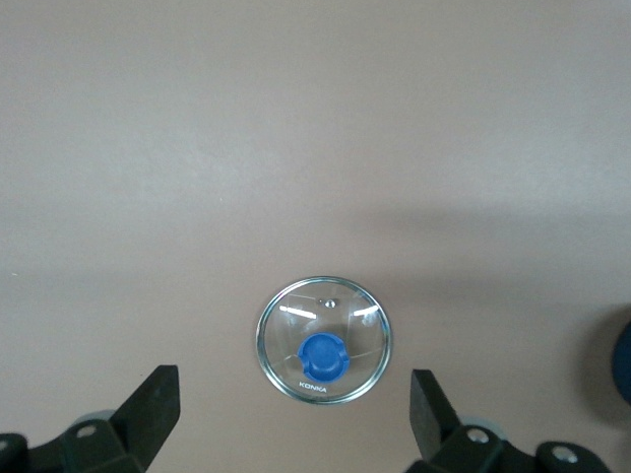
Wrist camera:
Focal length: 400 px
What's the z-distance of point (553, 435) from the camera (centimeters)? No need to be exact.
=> 51
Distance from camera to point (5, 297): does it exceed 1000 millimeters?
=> no
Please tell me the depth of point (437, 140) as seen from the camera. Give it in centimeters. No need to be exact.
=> 48
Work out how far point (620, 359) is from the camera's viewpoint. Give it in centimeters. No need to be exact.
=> 49
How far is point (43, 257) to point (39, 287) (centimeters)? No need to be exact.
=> 4
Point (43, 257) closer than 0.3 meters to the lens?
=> no
